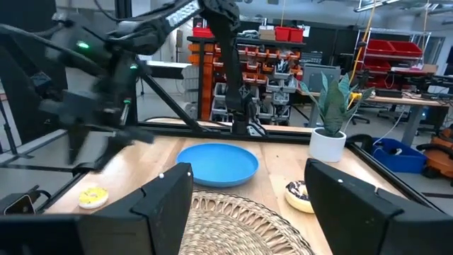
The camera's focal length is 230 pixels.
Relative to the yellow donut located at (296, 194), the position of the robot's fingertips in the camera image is higher.
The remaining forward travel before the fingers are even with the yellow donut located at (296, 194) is 27.2 centimeters.
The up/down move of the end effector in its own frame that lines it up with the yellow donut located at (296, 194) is 21.7 centimeters down.
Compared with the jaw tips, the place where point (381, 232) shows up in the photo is lower.
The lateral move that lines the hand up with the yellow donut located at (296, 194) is 12.1 centimeters right.
